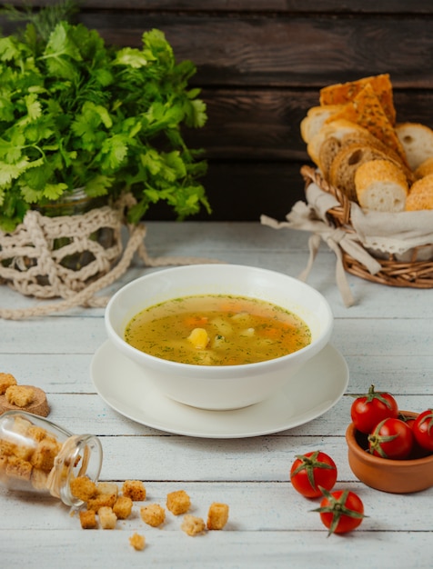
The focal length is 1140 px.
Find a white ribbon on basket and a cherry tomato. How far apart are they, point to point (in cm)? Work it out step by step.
White ribbon on basket: pixel (326, 234), depth ≈ 109.7 cm
Cherry tomato: pixel (341, 511), depth ≈ 73.0 cm
Gap across the image ≈ 19.5 cm
Depth gap = 109.7 - 73.0 = 36.7 cm
Distance = √(gap across the image² + depth gap²) = √(19.5² + 36.7²) = 41.6 cm
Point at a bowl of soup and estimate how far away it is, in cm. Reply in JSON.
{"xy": [217, 331], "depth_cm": 88.9}
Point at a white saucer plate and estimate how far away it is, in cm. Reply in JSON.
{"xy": [219, 424], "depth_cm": 82.9}
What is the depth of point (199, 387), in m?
0.804
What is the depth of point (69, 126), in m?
1.016
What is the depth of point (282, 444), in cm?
82.9
